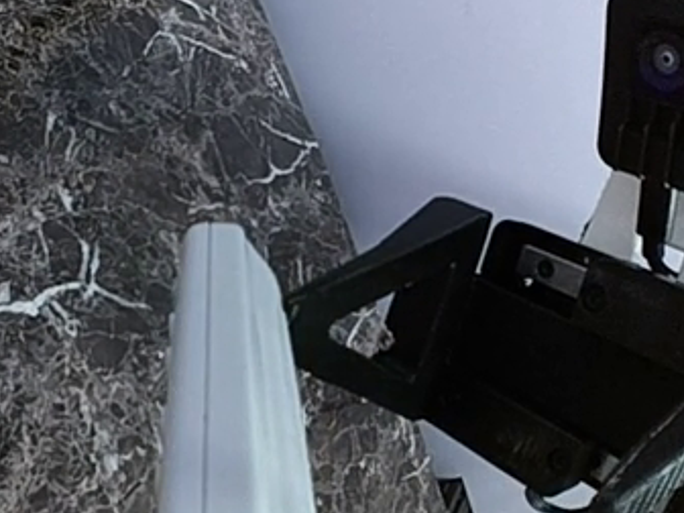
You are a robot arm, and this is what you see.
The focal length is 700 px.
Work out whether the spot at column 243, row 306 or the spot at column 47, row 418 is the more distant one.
the spot at column 47, row 418
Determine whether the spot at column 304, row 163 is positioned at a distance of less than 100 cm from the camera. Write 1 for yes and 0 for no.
1
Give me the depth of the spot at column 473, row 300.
21.0 cm
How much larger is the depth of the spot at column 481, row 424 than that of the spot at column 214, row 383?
10.1 cm
